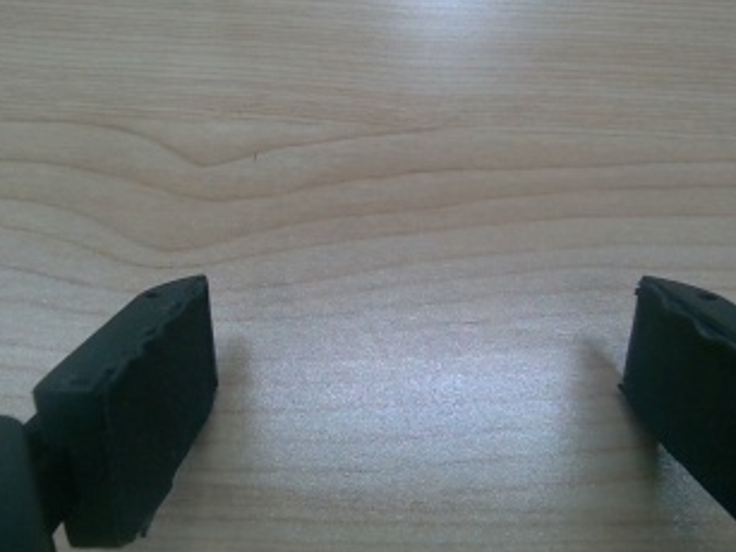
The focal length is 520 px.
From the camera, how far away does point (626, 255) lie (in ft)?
0.416

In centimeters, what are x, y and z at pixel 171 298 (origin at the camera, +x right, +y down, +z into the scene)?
(-3.1, 0.4, 8.3)

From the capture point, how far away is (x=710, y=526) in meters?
0.088

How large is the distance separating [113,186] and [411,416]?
0.322ft

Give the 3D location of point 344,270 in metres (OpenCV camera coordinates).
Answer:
(-0.006, -0.001, 0.126)

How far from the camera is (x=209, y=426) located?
0.355ft

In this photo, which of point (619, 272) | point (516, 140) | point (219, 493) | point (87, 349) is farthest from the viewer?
point (516, 140)

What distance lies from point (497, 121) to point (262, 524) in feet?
0.390

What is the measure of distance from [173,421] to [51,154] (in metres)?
0.105

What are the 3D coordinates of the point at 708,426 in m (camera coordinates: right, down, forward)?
(0.048, 0.021, 0.072)

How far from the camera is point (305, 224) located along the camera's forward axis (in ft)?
0.434

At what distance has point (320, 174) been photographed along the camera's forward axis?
0.140 m

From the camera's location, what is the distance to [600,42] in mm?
165

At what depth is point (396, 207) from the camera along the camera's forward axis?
0.135 metres

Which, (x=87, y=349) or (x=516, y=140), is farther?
(x=516, y=140)

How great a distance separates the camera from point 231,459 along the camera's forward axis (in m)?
0.105

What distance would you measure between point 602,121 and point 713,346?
97 millimetres

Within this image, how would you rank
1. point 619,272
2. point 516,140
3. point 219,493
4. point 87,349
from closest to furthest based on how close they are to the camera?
1. point 87,349
2. point 219,493
3. point 619,272
4. point 516,140

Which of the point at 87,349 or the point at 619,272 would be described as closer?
the point at 87,349

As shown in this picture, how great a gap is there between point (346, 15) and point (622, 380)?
13.9 centimetres

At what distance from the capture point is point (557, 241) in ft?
0.423

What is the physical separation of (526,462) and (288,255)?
71mm
